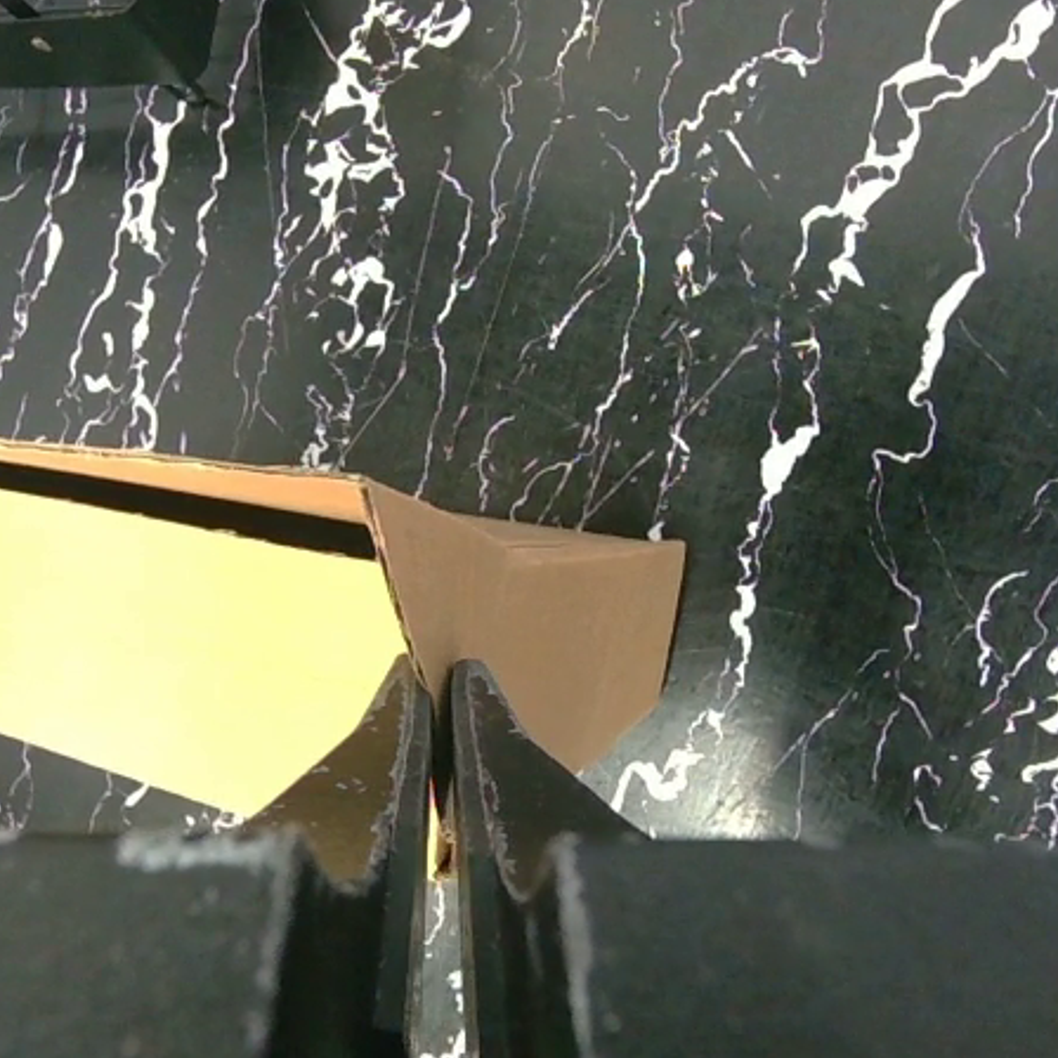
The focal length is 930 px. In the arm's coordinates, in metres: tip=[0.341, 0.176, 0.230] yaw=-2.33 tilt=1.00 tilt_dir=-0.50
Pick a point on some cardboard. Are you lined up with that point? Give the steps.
Cardboard: at (183, 624)
Going straight down, the gripper lands at: (522, 668)
Error right in the image ≈ -0.070 m
Error up in the image ≈ 0.010 m
Image right, in the arm's axes = (cos(yaw), sin(yaw)) = (cos(-2.33), sin(-2.33)) = (-0.688, -0.725)
Image up, in the arm's axes = (-sin(yaw), cos(yaw)) = (0.725, -0.688)
Move = error right × image right + error up × image up = -0.070 × (-0.688, -0.725) + 0.010 × (0.725, -0.688) = (0.055, 0.044) m
Target = tip + move = (0.341, 0.176) + (0.055, 0.044) = (0.396, 0.220) m
Distance to move = √(0.055² + 0.044²) = 0.070 m
Lined up (within 0.02 m)? 0.070 ≥ 0.02, so no
